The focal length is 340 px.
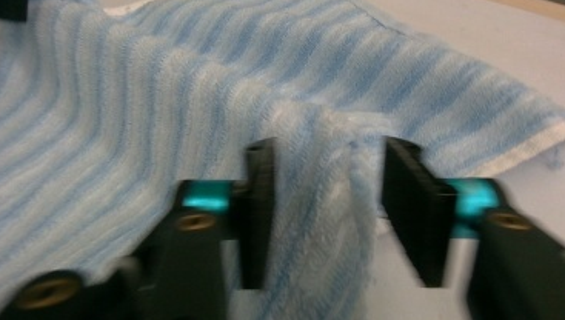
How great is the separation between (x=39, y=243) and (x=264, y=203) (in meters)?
0.115

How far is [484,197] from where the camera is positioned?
0.072m

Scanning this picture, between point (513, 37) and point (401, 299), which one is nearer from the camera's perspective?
point (401, 299)

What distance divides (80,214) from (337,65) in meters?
0.136

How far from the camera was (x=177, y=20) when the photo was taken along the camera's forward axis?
0.220m

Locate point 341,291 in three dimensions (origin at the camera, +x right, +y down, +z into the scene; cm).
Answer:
(1.7, 3.8, 9.5)

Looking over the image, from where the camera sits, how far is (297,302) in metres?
0.096

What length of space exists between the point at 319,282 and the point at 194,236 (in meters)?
0.048

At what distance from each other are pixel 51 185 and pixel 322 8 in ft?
0.675

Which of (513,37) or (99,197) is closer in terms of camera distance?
(99,197)

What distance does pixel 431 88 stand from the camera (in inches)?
6.26

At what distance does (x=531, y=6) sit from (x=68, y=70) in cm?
34.4

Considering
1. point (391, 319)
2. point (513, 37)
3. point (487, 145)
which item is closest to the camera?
point (391, 319)

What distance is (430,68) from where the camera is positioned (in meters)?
0.159

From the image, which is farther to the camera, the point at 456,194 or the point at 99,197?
the point at 99,197

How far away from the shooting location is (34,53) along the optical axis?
0.192 m

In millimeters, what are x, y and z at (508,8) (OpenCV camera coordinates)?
(170, -114, 242)

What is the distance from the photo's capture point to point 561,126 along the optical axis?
0.132 meters

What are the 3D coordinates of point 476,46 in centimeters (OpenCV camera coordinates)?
(12.8, -7.5, 21.3)

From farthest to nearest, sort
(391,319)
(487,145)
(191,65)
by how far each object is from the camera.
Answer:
(191,65) > (487,145) > (391,319)

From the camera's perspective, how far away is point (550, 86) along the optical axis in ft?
0.617

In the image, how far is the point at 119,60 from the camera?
172 mm

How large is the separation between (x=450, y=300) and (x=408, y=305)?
1.6 centimetres
